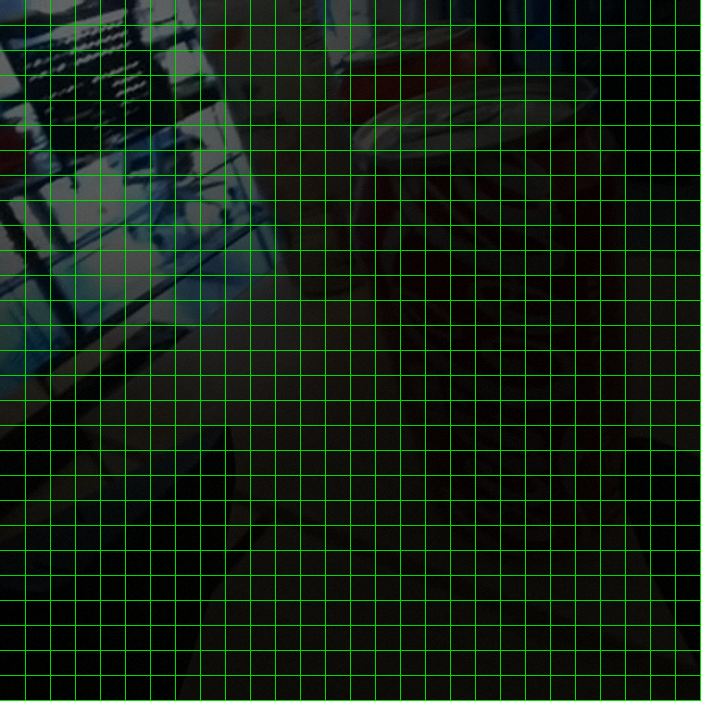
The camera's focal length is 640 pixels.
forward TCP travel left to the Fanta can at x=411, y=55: 6.2 inches
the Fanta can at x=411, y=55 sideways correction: Left by 0.1 inches
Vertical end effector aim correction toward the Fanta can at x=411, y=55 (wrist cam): Up
